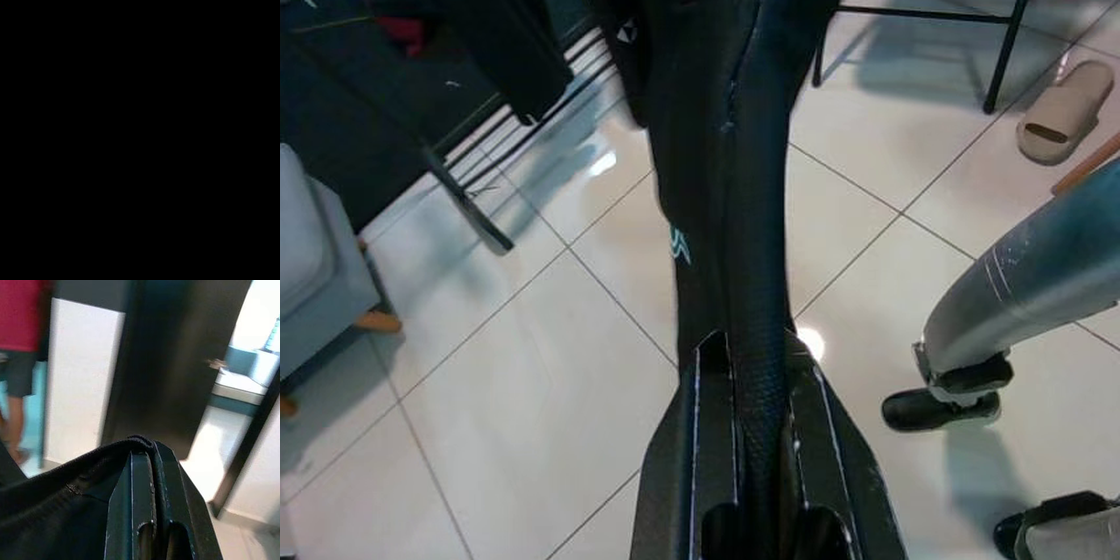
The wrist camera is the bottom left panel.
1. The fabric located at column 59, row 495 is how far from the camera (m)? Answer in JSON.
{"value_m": 0.115}
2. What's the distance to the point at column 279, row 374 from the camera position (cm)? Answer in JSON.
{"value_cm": 109.2}
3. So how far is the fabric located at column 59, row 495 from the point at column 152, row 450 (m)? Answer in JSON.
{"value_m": 0.056}
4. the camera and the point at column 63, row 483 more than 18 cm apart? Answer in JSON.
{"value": false}
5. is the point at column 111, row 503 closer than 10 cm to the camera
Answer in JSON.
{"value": true}
